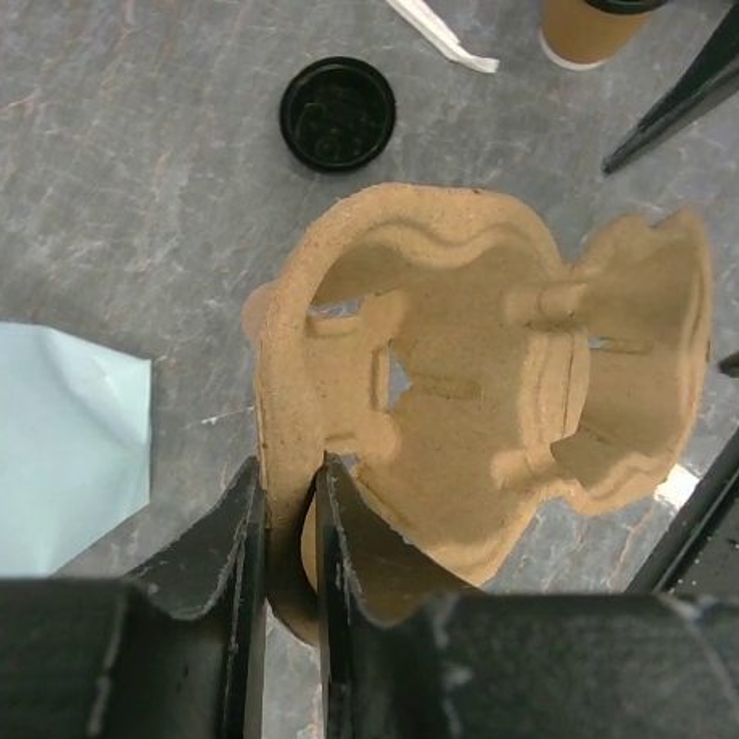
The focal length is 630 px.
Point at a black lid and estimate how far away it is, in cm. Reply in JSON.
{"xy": [340, 103], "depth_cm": 49.2}
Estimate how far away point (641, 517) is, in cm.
45.2
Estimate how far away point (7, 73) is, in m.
0.53
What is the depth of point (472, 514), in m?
0.18
